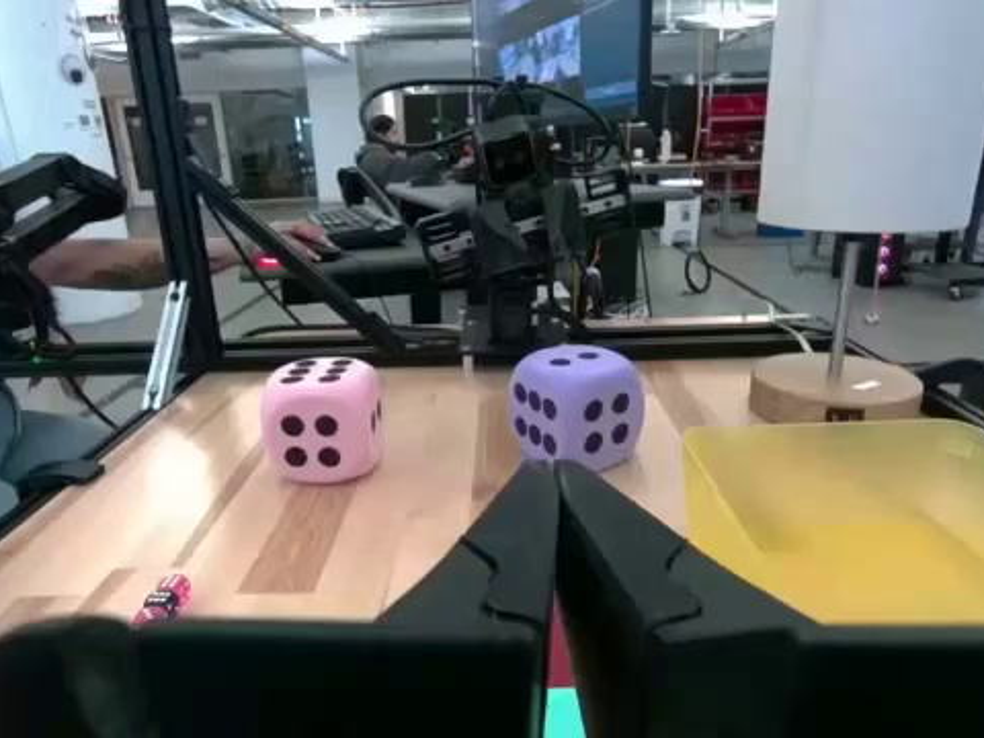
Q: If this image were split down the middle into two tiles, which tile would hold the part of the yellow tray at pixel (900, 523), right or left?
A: right
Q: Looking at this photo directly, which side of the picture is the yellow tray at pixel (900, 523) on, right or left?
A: right
